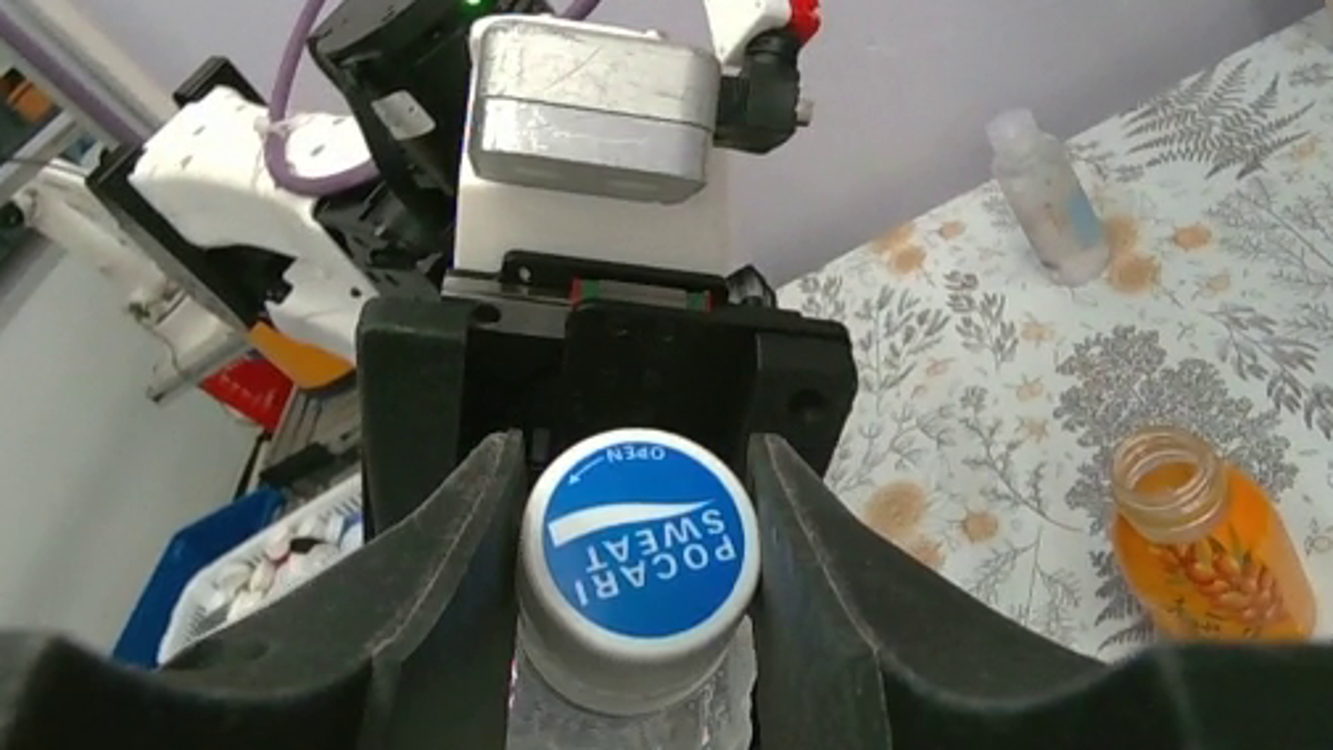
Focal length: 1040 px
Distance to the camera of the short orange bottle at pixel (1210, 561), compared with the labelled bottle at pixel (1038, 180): closer.
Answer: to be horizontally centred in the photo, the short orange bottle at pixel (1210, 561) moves left.
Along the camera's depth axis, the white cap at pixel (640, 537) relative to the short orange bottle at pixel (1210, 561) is closer.
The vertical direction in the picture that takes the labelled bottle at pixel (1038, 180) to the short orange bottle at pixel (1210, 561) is down.
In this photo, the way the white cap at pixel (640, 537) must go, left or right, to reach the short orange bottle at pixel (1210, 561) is right.
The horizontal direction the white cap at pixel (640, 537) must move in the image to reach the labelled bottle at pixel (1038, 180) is right.
